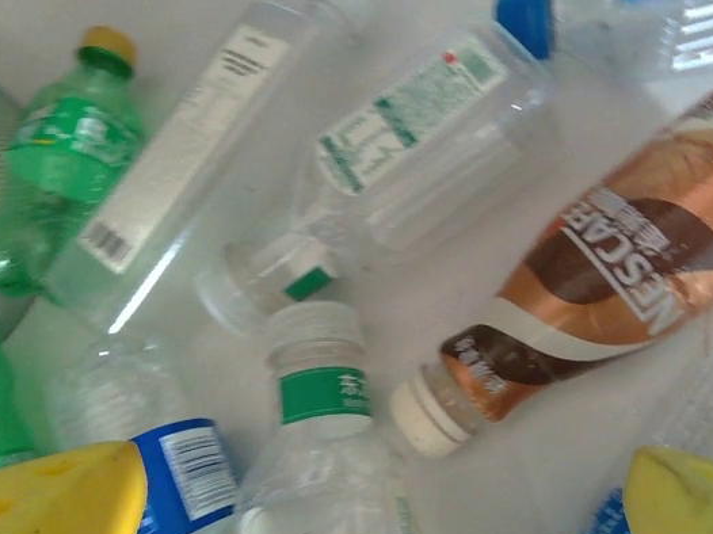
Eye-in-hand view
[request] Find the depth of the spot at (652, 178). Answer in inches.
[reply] 6.4 inches
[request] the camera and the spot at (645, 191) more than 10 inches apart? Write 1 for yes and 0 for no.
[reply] 0
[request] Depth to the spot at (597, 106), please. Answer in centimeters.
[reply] 23.8 centimeters
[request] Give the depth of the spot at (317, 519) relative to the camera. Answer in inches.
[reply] 6.5 inches
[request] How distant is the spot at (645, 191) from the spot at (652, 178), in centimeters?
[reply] 0.5 centimeters
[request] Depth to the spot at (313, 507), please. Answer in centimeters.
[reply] 16.9 centimeters
